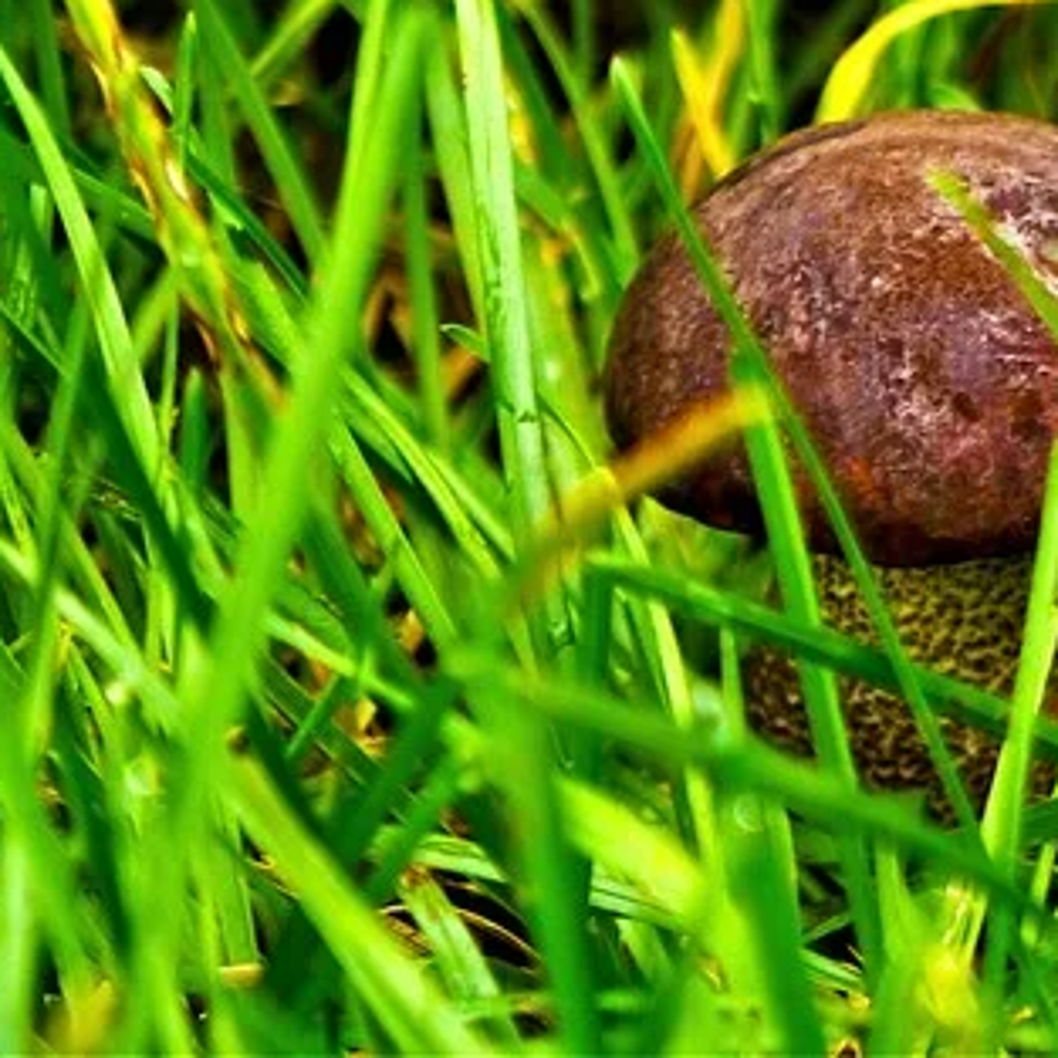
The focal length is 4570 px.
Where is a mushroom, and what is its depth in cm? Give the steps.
Location: (934, 390)
Endpoints: (921, 113), (941, 809)
Size in the image = √((941 - 921)² + (809 - 113)²) = 696 px
True size ≈ 7.2 cm
Distance = focal length · true size / size in the image = 4570 · 7.2 / 696 = 47.3 cm
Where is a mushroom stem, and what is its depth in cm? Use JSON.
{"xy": [948, 643], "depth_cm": 50.8}
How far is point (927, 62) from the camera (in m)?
0.57
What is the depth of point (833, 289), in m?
0.47
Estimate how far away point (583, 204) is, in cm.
55.7
